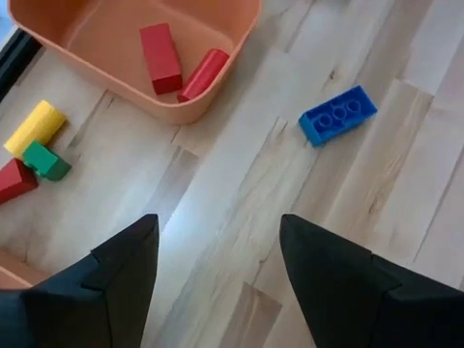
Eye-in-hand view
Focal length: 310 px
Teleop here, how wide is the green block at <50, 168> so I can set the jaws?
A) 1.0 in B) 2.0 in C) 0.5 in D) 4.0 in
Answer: A
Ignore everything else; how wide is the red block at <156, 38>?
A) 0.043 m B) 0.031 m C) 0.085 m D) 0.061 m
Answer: B
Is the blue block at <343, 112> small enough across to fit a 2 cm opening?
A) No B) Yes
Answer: A
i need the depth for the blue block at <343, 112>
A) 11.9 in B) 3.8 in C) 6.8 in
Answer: A
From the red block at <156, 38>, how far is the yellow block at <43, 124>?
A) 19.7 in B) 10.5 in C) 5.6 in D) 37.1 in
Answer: C
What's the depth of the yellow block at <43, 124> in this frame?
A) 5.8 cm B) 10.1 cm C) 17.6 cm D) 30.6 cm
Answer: D
